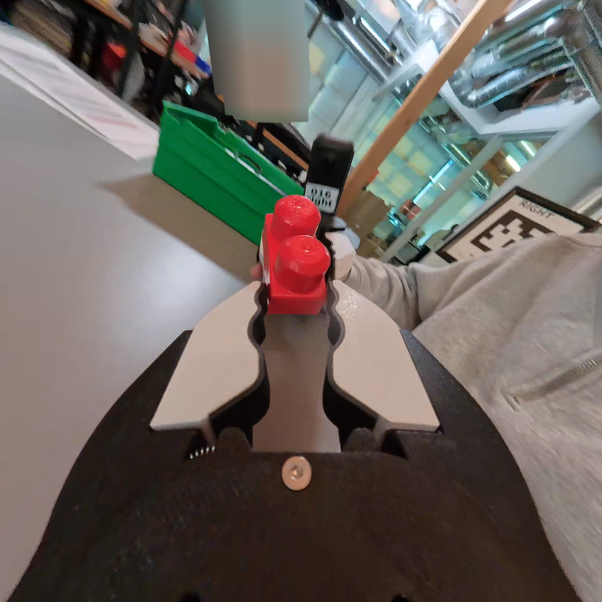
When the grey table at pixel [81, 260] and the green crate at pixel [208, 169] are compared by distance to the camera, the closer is the grey table.
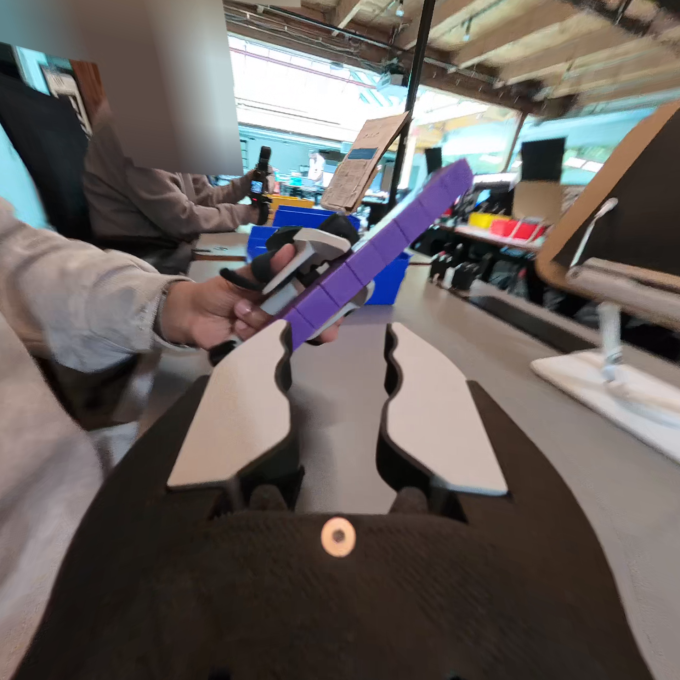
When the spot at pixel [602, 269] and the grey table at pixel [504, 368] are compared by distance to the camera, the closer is the spot at pixel [602, 269].
